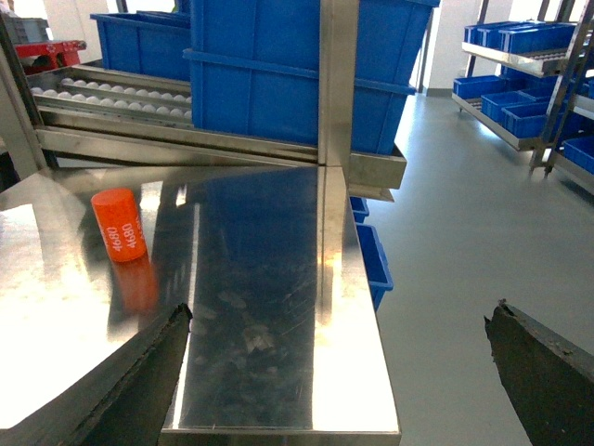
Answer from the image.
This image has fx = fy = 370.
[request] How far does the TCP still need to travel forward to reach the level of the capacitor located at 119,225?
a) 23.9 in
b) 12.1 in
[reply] b
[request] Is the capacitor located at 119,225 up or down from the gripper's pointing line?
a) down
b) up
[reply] a
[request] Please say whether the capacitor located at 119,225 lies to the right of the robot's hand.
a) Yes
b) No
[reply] b
